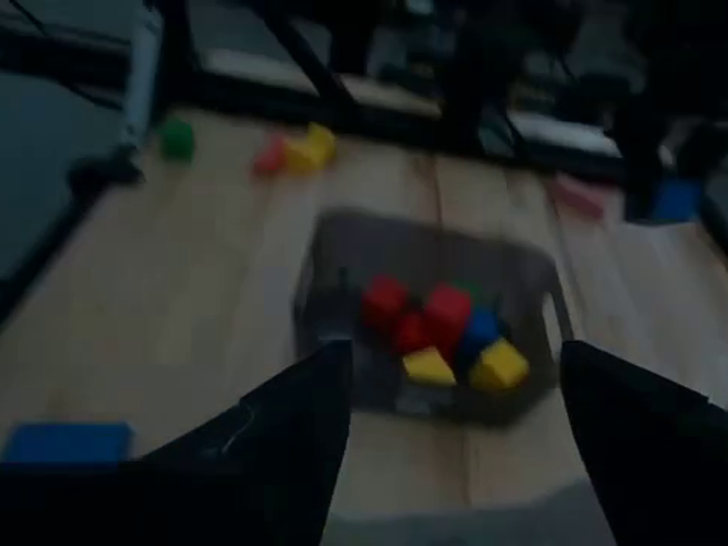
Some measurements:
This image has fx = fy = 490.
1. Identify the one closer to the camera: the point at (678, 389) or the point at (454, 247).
the point at (678, 389)
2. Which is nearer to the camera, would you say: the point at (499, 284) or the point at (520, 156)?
the point at (499, 284)
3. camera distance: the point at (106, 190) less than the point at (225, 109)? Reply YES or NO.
YES
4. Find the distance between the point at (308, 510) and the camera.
79 millimeters
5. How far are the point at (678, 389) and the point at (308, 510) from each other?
62 millimeters
